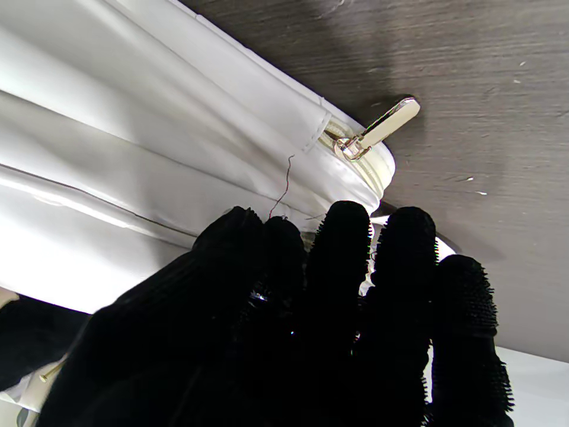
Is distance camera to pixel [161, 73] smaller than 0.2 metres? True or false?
True
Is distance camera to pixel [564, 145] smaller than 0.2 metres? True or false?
True
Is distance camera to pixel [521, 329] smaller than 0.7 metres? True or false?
True
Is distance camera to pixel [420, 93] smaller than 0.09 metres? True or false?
False
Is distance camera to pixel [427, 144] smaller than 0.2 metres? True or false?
True
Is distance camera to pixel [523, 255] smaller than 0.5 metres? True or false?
True
